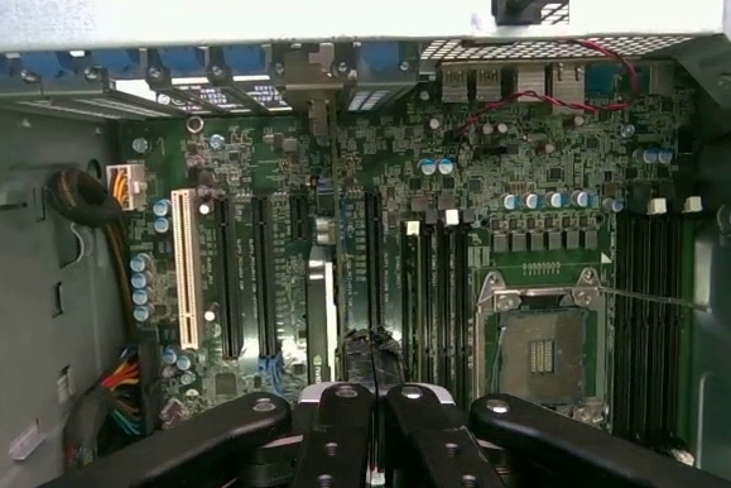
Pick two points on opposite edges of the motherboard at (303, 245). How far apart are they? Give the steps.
Physical size ≈ 27.5 cm
Edges: (130, 245), (618, 245)
Apparent size = 618 − 130 = 488 px
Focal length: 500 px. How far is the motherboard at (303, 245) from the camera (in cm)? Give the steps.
Depth = focal length × physical size / apparent size = 500 × 27.5 / 488 = 28.2 cm
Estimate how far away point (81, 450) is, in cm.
21.2
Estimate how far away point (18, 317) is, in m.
0.189
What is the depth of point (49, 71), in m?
0.152
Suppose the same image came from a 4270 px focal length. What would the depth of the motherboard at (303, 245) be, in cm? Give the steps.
Depth = focal length × physical size / apparent size = 4270 × 27.5 / 488 = 240.6 cm
